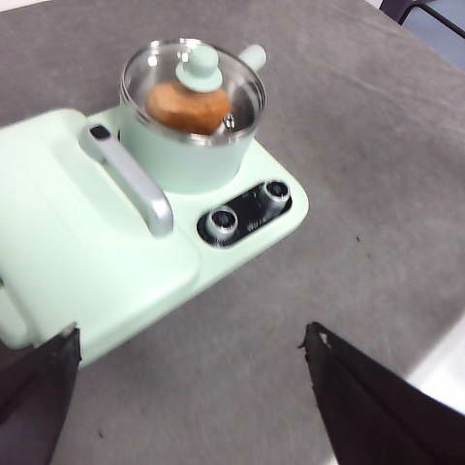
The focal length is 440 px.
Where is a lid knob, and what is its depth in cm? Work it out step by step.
Location: (200, 75)
Endpoints: (188, 56), (219, 88)
Size in the image = √((219 − 188)² + (88 − 56)²) = 45 px
Real size ≈ 4.4 cm
Distance from the camera = focal length × real size ÷ size in the image = 440 × 4.4 ÷ 45 = 43.0 cm
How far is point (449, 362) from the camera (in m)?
0.512
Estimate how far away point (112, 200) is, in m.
0.442
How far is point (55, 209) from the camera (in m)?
0.425
